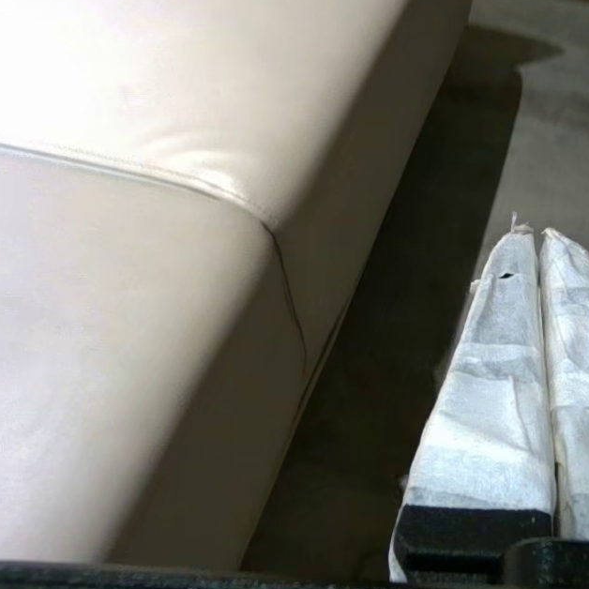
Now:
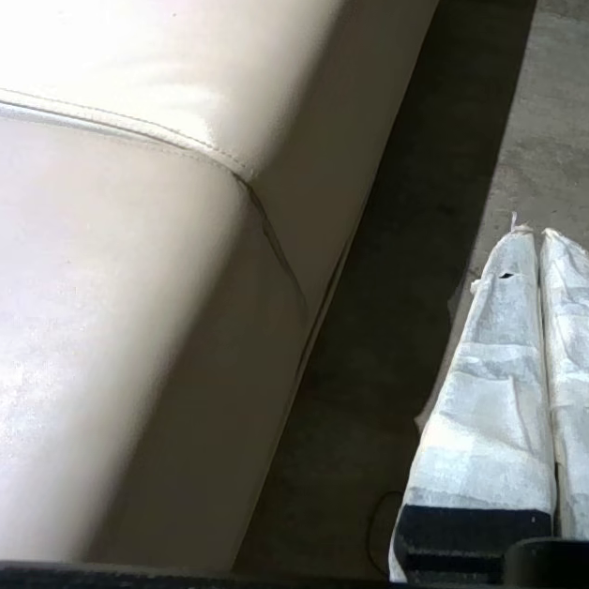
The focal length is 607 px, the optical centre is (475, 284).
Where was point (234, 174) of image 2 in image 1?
[261, 223]
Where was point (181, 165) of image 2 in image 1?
[217, 212]
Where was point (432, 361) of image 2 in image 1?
[418, 425]
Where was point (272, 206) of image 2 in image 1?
[289, 254]
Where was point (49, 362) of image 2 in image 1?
[98, 365]
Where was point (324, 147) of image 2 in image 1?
[334, 211]
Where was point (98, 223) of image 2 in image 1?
[145, 255]
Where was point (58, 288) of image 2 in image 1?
[109, 306]
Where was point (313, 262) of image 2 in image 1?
[316, 314]
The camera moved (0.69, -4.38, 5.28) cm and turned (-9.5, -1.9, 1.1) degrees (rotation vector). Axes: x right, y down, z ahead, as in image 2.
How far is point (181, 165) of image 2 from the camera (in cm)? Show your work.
Match in image 1: (217, 212)
Lens distortion: small
Without the rotation = (217, 212) rotated by (9.5, 1.9, -1.1) degrees = (230, 114)
Shift in y = 114 − 165 = -51 px
Pixels from centre = 114 − 284 = -170 px
Depth = (focal length × move down − pixels from centre × move ahead) / shift = (607 × (-4.38) − (-170) × 5.28) / (-51) = (-2658.66 − (-897.6)) / (-51) = -1761.06 / (-51) = 34.5 cm
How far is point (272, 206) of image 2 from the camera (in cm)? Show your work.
Match in image 1: (289, 254)
Lens distortion: small
Without the rotation = (289, 254) rotated by (9.5, 1.9, -1.1) degrees = (306, 156)
Shift in y = 156 − 206 = -50 px
Pixels from centre = 156 − 284 = -128 px
Depth = (focal length × move down − pixels from centre × move ahead) / shift = (607 × (-4.38) − (-128) × 5.28) / (-50) = (-2658.66 − (-675.84)) / (-50) = -1982.82 / (-50) = 39.7 cm
